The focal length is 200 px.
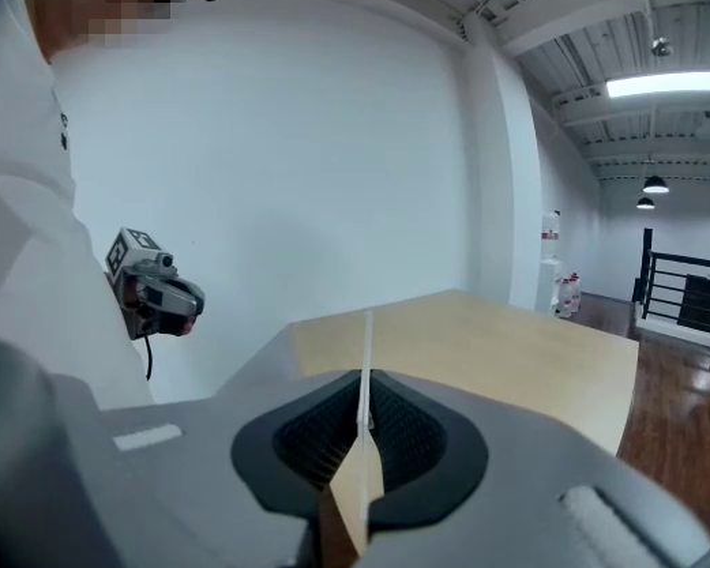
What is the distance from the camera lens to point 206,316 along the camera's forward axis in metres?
0.80

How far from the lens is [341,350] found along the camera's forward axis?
26.36 inches

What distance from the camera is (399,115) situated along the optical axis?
0.91m

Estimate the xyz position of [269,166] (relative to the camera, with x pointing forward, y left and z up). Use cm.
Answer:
(76.8, 37.2, 49.4)

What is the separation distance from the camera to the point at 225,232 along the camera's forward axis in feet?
2.52

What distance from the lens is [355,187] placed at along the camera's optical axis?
2.996 ft

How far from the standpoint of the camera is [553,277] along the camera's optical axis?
4.613ft

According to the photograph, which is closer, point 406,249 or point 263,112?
point 263,112

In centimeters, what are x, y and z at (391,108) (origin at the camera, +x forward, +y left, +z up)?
(88.3, -19.1, 94.9)

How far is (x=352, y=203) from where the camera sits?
92.5cm

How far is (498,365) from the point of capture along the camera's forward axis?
1.581 feet

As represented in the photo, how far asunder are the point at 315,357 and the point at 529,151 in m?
1.89

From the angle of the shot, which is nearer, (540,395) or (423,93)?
(540,395)

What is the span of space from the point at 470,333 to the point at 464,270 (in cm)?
72.4

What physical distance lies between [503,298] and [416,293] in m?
0.66

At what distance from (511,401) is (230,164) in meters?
1.21

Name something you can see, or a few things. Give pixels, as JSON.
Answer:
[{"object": "card", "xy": [365, 348]}]

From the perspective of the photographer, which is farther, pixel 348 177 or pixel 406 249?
pixel 406 249
